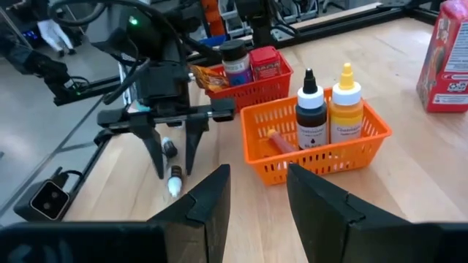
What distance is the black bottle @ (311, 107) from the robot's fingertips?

6.5 inches

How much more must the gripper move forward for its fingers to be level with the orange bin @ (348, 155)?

5.4 inches

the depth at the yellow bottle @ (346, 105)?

9.6 inches

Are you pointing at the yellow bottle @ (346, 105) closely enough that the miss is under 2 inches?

no

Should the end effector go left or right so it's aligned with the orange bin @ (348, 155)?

right

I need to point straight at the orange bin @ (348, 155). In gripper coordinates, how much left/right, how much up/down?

right by 4.4 inches and down by 2.3 inches

